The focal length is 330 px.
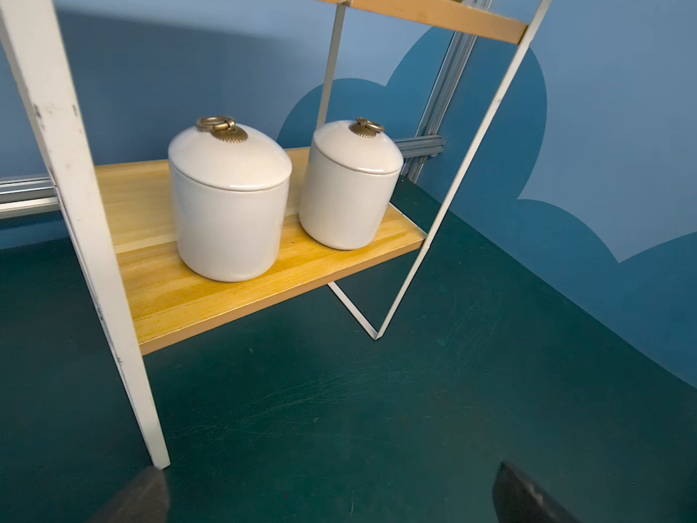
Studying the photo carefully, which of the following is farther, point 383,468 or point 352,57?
point 352,57

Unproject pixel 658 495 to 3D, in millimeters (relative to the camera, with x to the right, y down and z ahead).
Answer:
(366, 259, 402)

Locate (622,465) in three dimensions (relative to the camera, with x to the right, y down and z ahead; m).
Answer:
(0.338, 0.235, 0.420)

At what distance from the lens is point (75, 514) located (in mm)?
235

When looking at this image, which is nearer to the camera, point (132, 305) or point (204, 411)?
point (132, 305)

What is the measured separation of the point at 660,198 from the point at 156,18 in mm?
780

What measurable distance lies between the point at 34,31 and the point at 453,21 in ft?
0.636

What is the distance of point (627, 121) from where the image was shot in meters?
0.596

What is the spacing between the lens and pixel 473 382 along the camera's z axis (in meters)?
0.441

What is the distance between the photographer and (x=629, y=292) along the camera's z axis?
649 mm

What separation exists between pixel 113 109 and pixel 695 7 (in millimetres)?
799

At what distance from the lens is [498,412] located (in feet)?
1.376

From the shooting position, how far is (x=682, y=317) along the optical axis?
0.608m

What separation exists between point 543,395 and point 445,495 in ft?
0.717

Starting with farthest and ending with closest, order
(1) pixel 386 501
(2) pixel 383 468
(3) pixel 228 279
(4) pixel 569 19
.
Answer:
(4) pixel 569 19, (2) pixel 383 468, (1) pixel 386 501, (3) pixel 228 279

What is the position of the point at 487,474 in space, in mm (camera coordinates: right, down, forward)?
(149, 216, 358)

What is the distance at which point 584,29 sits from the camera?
60.3 centimetres

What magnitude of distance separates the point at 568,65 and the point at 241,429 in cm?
74.9

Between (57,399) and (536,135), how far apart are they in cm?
82.5

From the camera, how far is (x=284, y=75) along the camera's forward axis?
1.757ft

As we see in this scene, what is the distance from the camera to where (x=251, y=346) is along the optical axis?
1.251 ft

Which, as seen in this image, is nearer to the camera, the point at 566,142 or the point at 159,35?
the point at 159,35

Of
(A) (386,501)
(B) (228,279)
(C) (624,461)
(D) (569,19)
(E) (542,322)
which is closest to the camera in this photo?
(B) (228,279)
